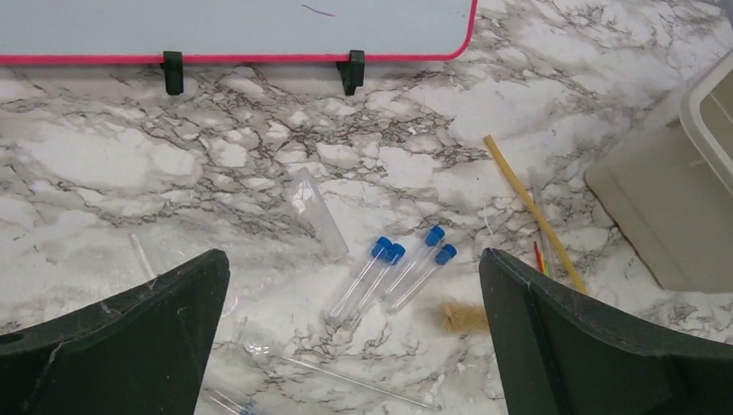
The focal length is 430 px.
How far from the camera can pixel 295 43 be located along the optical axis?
14.21 inches

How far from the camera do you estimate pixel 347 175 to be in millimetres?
385

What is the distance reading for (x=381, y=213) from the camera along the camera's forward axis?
38.5 centimetres

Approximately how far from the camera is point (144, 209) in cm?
32.1

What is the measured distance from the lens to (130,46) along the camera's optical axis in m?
0.320

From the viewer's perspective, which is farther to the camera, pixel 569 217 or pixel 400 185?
pixel 569 217

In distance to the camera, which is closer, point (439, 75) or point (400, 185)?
point (400, 185)

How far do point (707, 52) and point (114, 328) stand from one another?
2.856ft

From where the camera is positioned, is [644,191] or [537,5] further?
[537,5]

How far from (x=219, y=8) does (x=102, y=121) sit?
124mm

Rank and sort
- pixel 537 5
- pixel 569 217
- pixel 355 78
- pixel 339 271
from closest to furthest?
pixel 339 271 < pixel 355 78 < pixel 569 217 < pixel 537 5

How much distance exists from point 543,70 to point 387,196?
28.0cm

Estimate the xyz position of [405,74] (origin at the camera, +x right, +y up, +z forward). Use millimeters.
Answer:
(40, 137, 442)

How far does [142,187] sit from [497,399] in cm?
33.8

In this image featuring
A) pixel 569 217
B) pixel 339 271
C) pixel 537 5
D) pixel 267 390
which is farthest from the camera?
pixel 537 5

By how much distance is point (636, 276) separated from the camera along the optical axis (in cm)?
46.9

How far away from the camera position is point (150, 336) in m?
0.096

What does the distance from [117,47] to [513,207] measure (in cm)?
37.3

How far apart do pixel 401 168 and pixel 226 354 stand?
21.7 centimetres

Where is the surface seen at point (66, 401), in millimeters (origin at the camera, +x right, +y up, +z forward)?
(-48, -31, 70)

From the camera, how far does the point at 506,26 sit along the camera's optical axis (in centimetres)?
51.7

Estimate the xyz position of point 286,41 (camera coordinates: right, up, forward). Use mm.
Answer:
(-66, 137, 357)

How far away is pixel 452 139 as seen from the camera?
1.435 feet
